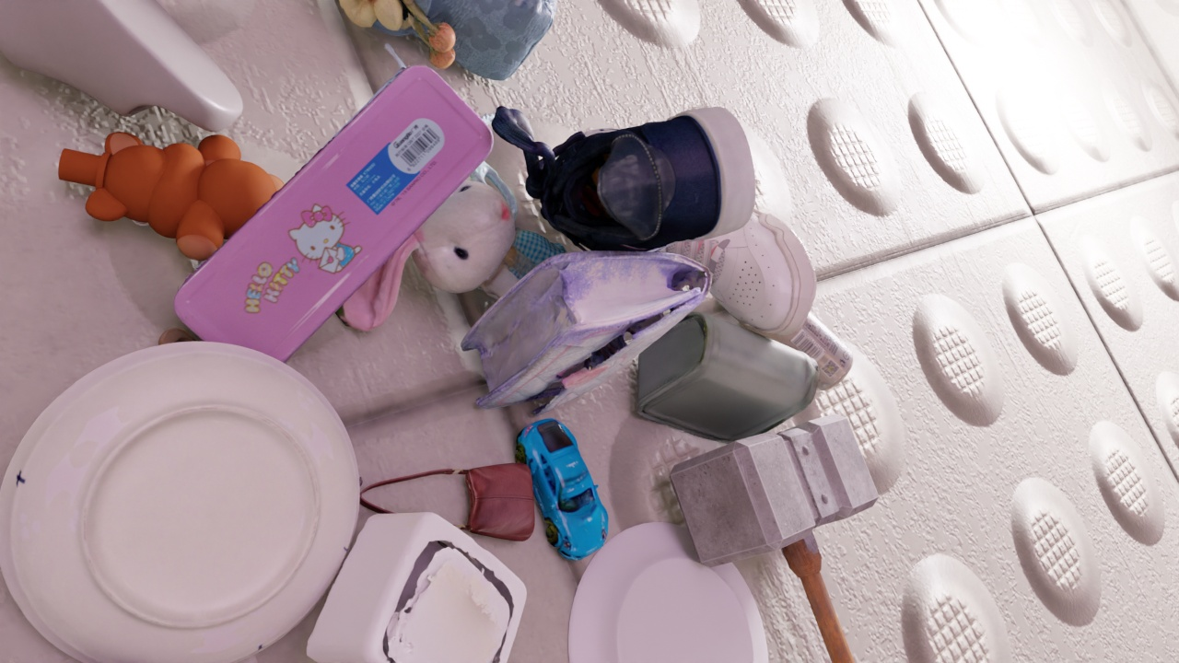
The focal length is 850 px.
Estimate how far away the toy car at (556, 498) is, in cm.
62.0
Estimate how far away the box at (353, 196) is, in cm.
52.2
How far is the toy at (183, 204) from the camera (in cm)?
53.3
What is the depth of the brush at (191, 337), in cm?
52.5
